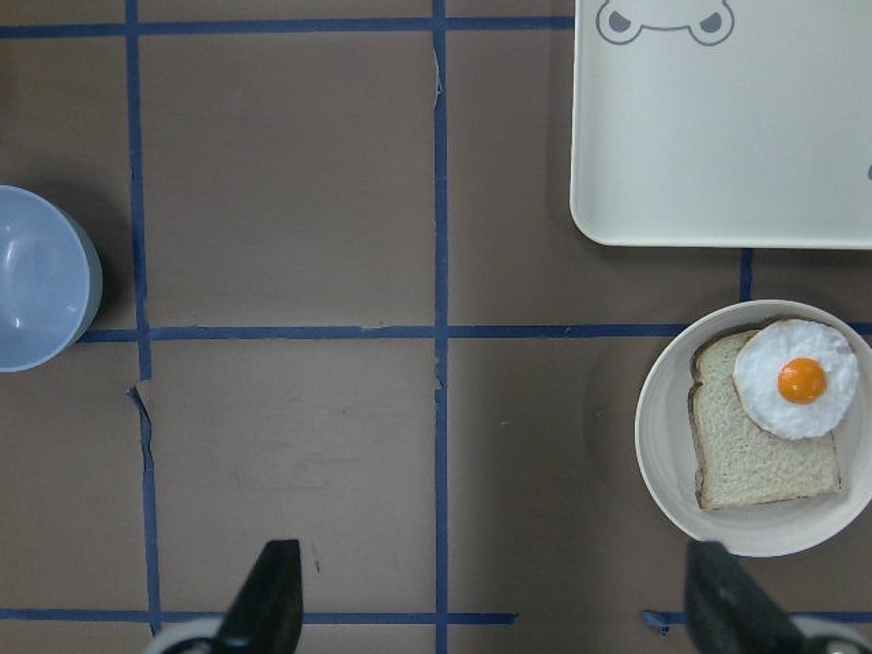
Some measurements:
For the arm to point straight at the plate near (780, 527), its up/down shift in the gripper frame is 14 cm down.
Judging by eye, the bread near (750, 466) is 49 cm from the camera.
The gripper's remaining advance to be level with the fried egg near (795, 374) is 31 cm.
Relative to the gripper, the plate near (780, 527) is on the right.
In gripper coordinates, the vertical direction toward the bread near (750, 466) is down.
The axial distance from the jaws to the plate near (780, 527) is 32 cm.
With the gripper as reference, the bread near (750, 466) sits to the right.
